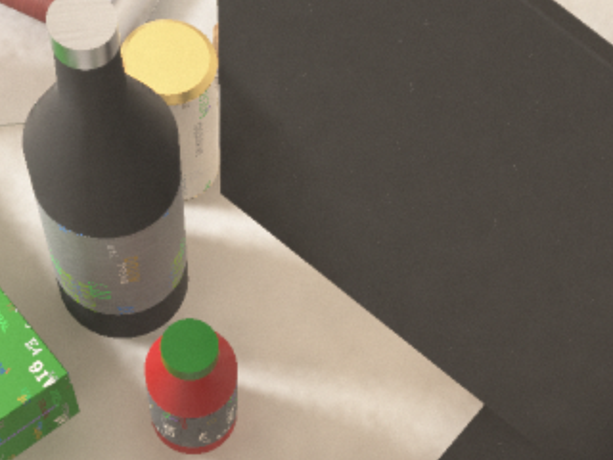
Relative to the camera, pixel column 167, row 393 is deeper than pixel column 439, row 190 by 197 mm.
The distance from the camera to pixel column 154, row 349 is 898 mm.
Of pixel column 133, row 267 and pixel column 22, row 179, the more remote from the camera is pixel column 22, row 179.
